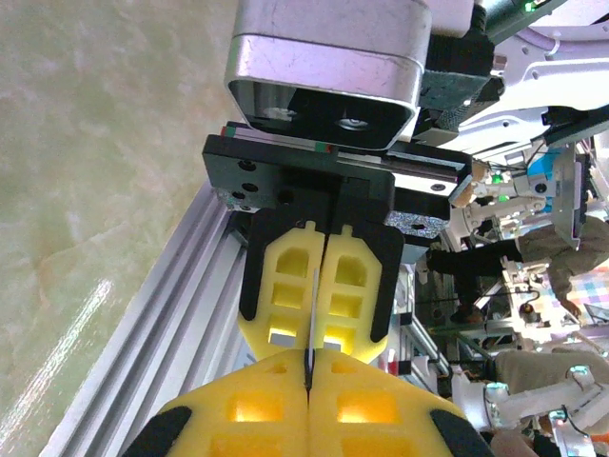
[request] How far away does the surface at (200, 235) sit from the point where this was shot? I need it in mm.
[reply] 395 mm
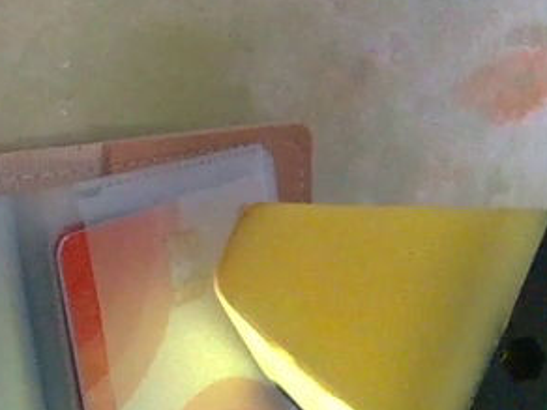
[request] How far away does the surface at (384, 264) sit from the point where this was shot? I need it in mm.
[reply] 99 mm
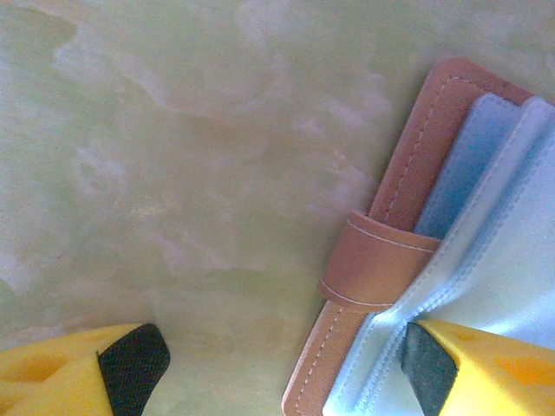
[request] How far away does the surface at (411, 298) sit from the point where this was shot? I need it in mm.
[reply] 78 mm
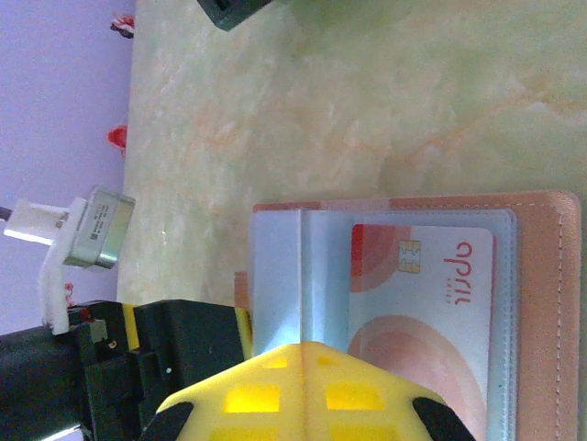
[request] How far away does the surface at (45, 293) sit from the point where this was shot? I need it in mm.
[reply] 176 mm
